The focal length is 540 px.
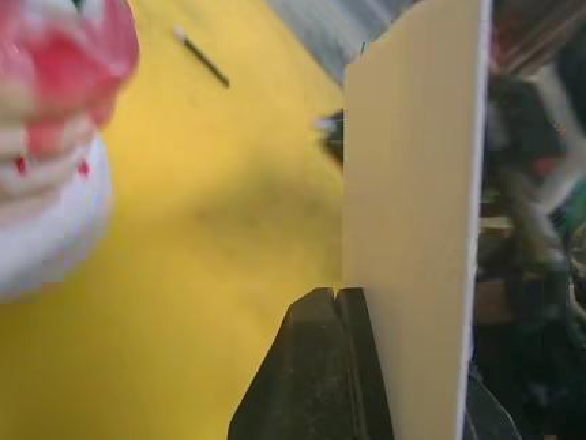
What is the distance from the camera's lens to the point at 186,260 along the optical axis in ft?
0.678

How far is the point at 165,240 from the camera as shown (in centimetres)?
20.5

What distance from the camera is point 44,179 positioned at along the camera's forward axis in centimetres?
14.4

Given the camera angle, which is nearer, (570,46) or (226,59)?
(570,46)

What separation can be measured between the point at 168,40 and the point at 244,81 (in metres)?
0.056

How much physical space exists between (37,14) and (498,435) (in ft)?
0.391

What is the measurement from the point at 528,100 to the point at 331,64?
39.3 centimetres

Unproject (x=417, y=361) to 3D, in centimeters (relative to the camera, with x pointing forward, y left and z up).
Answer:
(5.6, -1.3, -1.5)

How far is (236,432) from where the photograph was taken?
62mm

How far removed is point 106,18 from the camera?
0.138 m

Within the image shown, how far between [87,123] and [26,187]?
0.023 m

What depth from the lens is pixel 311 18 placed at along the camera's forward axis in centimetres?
56.6

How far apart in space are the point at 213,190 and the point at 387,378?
195 mm

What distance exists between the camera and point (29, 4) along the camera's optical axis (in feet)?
0.381

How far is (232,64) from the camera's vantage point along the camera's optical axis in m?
0.351

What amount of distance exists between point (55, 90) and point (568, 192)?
0.610 feet

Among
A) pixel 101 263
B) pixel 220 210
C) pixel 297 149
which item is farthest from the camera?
pixel 297 149

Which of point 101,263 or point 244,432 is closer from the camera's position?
point 244,432

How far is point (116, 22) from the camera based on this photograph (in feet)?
0.469

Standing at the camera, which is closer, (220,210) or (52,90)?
(52,90)

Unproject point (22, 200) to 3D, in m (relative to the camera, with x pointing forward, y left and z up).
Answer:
(0.144, 0.072, 0.005)

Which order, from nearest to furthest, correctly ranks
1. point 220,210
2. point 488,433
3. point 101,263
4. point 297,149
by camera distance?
point 488,433, point 101,263, point 220,210, point 297,149

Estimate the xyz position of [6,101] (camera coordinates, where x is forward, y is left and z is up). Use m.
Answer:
(0.115, 0.060, 0.025)
